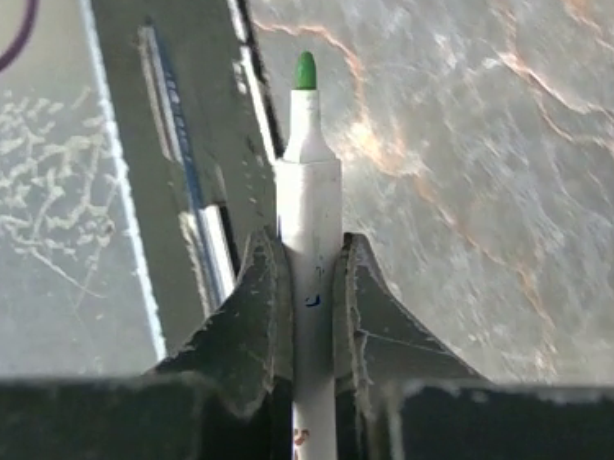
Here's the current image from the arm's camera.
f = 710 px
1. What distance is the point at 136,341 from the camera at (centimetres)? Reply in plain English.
The point at 136,341 lies at roughly 39.5cm from the camera.
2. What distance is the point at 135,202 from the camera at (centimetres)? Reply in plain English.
The point at 135,202 lies at roughly 37.7cm from the camera.
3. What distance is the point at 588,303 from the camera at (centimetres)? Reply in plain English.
The point at 588,303 lies at roughly 20.4cm from the camera.
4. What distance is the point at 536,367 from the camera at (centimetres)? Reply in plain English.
The point at 536,367 lies at roughly 21.9cm from the camera.
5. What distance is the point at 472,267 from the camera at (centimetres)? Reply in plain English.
The point at 472,267 lies at roughly 23.2cm from the camera.
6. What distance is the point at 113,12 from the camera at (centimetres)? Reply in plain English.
The point at 113,12 lies at roughly 37.2cm from the camera.
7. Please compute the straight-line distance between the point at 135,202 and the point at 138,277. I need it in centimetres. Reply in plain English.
The direct distance between the point at 135,202 and the point at 138,277 works out to 4.1cm.
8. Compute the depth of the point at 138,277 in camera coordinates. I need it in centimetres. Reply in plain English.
From the lens, the point at 138,277 is about 38.5cm away.
